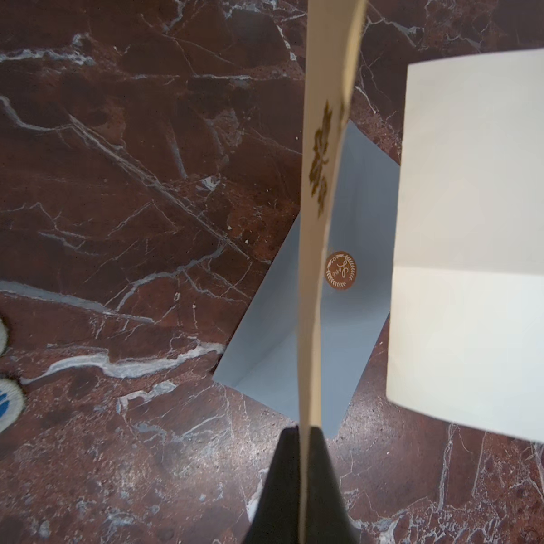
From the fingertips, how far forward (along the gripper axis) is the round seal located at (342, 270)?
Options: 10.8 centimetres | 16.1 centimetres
16.1 centimetres
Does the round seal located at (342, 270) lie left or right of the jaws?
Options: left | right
right
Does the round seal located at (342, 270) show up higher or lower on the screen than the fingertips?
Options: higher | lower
higher
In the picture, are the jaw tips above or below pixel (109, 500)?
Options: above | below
above
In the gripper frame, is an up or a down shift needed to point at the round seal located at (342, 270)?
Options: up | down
down
